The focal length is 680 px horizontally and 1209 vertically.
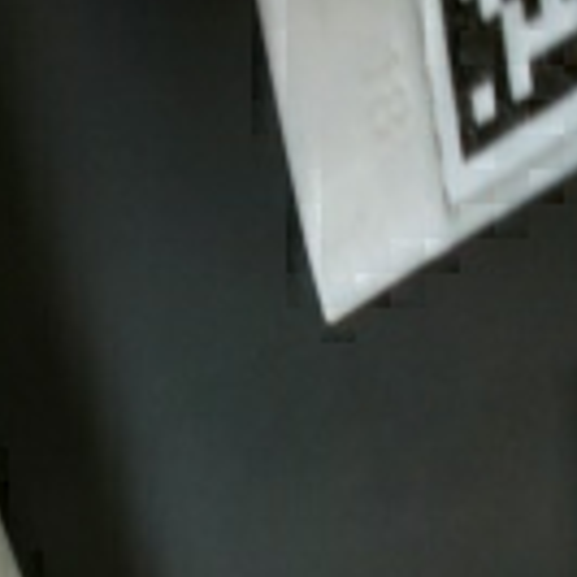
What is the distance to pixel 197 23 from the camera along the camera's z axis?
119mm

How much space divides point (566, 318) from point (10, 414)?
10.6 cm

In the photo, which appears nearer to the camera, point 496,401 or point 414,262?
point 414,262

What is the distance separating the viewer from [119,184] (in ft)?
0.401

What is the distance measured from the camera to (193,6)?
11.8 centimetres

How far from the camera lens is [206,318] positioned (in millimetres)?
128

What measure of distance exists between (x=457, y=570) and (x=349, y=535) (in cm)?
2.3

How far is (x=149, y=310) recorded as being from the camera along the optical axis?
0.127 metres

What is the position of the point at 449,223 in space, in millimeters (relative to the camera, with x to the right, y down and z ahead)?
(22, -5, 100)

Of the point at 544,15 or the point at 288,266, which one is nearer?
the point at 544,15

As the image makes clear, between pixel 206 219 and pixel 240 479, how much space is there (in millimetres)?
31

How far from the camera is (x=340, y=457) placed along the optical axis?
0.445 feet

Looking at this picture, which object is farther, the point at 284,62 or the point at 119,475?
the point at 119,475

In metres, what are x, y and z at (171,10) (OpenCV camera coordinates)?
(-0.020, -0.027, 0.118)

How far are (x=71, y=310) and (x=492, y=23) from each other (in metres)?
0.077

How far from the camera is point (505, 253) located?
0.431 feet

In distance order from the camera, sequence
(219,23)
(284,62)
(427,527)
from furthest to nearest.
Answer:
(427,527) → (219,23) → (284,62)

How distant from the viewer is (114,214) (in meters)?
0.123

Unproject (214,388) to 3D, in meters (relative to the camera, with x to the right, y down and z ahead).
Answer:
(-0.014, 0.011, 0.131)

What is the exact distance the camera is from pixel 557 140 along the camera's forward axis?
0.325ft

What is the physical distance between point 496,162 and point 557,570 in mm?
67

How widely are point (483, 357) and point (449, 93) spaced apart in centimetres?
4.7

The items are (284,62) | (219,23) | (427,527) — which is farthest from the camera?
(427,527)
